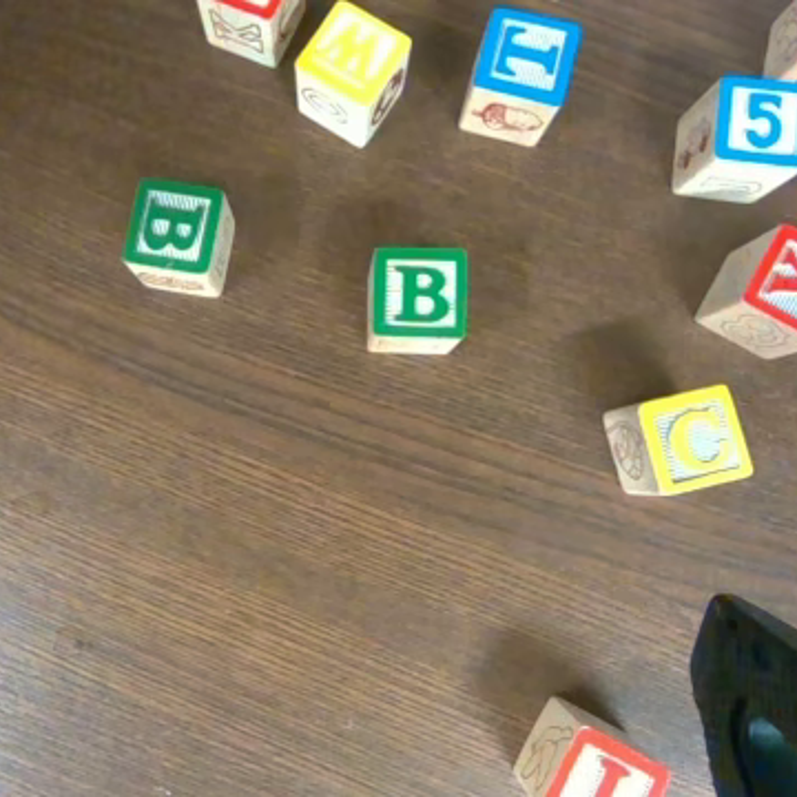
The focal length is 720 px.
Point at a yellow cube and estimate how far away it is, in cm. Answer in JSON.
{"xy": [676, 435], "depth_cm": 22.4}
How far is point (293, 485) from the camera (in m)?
0.258
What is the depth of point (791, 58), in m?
0.248
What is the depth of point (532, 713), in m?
0.245
